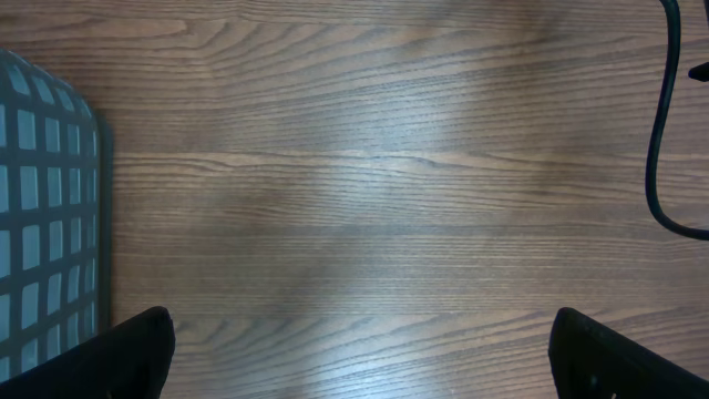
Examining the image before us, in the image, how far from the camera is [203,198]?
1.128 ft

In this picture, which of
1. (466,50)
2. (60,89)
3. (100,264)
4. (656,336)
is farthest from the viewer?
(656,336)

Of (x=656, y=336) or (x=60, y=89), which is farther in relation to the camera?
(x=656, y=336)

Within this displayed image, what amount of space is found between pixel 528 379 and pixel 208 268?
34.9cm

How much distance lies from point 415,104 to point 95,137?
281mm

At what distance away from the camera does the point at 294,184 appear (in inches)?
13.73

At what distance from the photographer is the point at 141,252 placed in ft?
1.124

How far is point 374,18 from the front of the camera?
345mm

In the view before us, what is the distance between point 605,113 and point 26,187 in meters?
0.485

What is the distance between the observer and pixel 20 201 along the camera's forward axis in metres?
0.209

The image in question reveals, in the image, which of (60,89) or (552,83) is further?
(552,83)

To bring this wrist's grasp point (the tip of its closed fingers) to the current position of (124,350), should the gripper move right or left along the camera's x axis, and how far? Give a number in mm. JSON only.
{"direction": "left", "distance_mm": 49}

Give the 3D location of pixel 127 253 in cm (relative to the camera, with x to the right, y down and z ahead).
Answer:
(-21.8, 5.0, 34.2)

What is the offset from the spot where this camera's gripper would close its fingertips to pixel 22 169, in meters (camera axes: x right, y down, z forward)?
(-0.196, -0.052, 0.115)

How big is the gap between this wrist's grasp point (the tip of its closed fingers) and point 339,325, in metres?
0.280

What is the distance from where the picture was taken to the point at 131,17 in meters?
0.331

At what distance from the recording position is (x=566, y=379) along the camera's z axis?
0.082 meters

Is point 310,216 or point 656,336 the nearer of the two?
point 310,216

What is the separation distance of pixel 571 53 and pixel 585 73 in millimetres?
25

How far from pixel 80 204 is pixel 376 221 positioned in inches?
9.63

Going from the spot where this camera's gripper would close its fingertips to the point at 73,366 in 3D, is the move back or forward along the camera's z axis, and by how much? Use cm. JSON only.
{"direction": "back", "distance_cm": 2.9}

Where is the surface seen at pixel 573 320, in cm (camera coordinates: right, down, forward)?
(5.1, 2.8, 8.3)

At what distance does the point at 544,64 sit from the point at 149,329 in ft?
1.313

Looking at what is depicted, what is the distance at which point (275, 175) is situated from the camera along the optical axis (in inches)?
13.66

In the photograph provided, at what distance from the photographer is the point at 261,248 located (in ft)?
1.148

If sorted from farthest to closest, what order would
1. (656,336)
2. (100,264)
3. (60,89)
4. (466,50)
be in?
(656,336)
(466,50)
(100,264)
(60,89)

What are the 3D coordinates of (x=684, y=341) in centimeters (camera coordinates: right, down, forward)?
(35.6, 15.3, 38.6)
